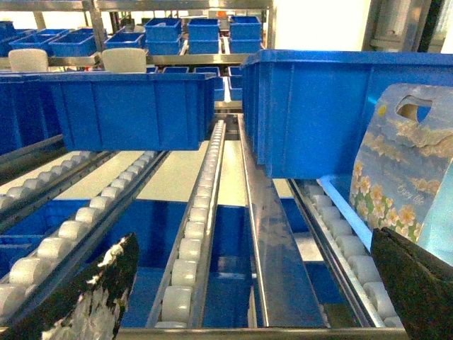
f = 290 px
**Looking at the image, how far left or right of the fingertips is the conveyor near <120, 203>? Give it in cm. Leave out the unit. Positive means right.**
-18.4

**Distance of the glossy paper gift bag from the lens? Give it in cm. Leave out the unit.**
25.1

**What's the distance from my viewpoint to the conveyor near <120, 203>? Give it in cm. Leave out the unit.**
45.4

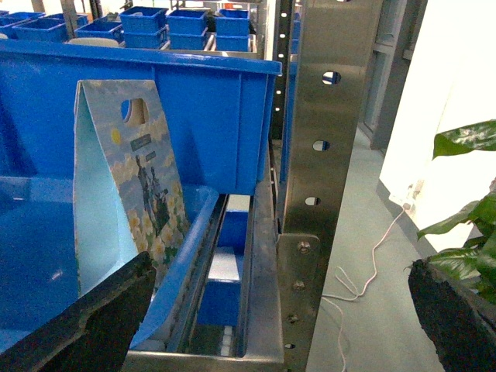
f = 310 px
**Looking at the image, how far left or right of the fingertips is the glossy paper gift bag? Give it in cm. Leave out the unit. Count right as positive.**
-9.7

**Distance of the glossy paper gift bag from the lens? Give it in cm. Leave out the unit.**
21.6

